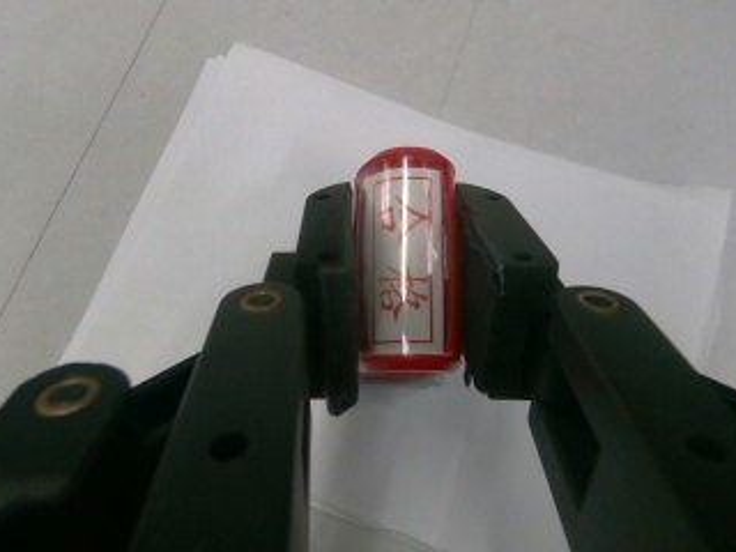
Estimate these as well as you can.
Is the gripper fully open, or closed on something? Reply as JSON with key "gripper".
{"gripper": "closed on something"}
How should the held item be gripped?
Gently but firmly, by its sides
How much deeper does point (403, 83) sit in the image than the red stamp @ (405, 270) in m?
0.047 meters.
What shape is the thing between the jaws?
It is a short cylinder.
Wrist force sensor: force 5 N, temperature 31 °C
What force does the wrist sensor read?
The wrist sensor reads a force of 5 N.
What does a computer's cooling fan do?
Moves heat away from components
